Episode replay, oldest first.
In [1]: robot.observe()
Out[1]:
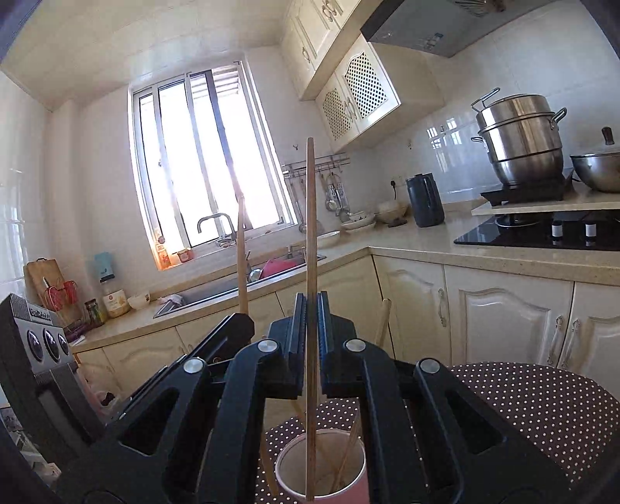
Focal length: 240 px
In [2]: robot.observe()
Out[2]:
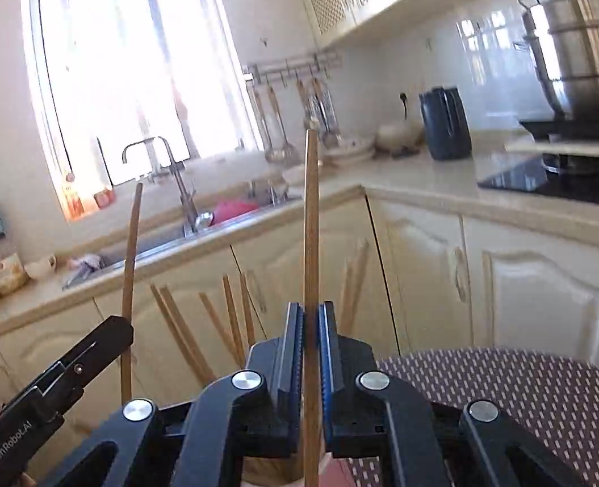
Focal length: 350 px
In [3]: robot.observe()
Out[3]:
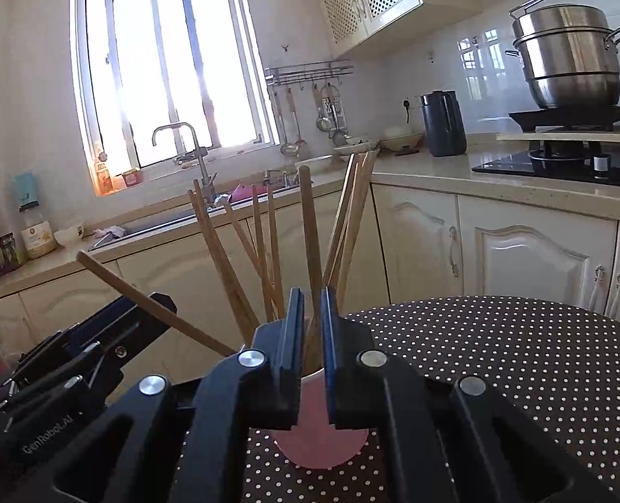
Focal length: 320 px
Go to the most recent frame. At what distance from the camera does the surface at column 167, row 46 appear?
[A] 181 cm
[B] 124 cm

[B]

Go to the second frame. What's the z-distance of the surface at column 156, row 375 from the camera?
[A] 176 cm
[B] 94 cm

[B]

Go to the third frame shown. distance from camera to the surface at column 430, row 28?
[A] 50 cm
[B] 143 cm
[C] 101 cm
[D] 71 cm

[C]

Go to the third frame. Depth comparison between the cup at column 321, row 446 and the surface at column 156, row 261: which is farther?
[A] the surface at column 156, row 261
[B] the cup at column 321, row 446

[A]

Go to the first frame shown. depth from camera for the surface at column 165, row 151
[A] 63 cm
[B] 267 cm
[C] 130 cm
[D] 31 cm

[C]

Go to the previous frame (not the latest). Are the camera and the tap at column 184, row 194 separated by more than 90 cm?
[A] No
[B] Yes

[B]

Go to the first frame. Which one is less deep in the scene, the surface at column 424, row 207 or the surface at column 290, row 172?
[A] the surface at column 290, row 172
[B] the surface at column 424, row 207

[B]

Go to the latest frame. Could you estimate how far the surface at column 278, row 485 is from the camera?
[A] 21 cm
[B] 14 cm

[A]

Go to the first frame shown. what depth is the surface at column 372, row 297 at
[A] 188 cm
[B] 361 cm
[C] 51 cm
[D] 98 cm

[D]

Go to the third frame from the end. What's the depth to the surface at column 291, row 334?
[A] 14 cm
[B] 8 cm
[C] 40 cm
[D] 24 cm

[B]

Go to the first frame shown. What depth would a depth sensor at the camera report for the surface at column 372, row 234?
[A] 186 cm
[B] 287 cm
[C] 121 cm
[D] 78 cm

[C]

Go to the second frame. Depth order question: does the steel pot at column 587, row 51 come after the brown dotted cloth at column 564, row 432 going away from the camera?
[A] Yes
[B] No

[A]

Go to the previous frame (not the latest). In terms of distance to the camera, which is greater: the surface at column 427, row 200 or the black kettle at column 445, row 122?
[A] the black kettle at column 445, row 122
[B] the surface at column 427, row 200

[A]

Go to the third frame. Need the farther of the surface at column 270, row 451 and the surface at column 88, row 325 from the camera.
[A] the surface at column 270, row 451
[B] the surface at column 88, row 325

[A]

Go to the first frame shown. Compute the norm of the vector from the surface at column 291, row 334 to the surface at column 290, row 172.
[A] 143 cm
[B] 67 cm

[A]

